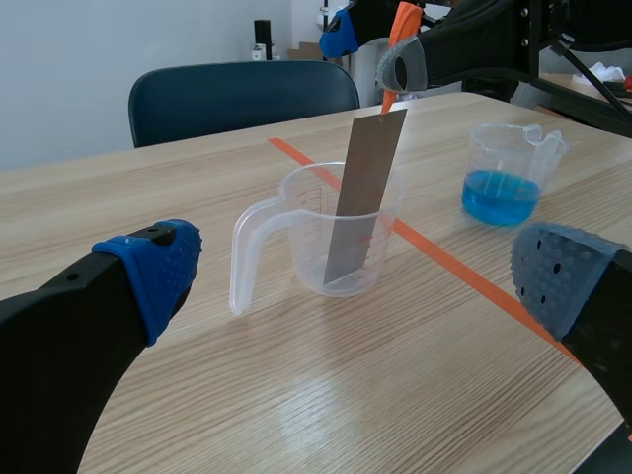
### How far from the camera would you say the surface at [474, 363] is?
26.6 cm

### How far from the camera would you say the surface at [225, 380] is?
25.0 cm

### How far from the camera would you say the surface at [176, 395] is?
24.0 cm

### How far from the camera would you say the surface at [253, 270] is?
28.1 cm

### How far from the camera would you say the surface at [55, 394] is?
6.4 cm

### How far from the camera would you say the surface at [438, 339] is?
28.4 cm

